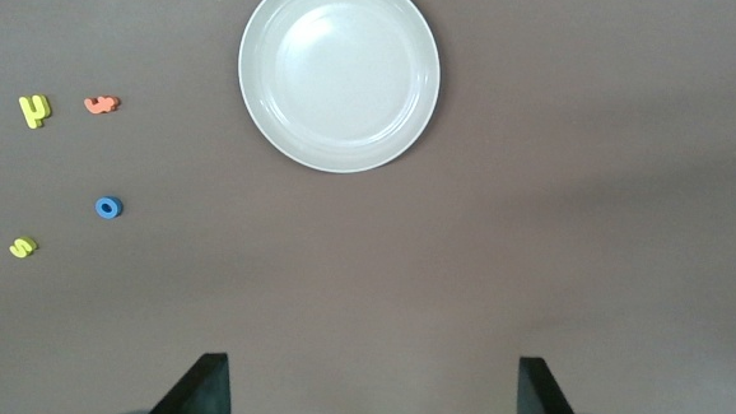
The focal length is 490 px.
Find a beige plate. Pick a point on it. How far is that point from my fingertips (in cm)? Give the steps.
Where the fingertips would meet: at (378, 367), depth ≈ 16.4 cm
Beige plate: at (340, 70), depth ≈ 50.2 cm
Ahead = object depth - fingertip depth = 50.2 - 16.4 = 33.8 cm
Right of the fingertips ≈ -6.1 cm
Down from the fingertips ≈ -17.9 cm
Straight-line distance = sqrt(ahead^2 + right^2 + down^2) = sqrt(33.8^2 + (-6.1)^2 + (-17.9)^2) = 38.7 cm
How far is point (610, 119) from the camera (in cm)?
51.9
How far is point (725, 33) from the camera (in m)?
0.490
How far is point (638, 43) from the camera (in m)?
0.494
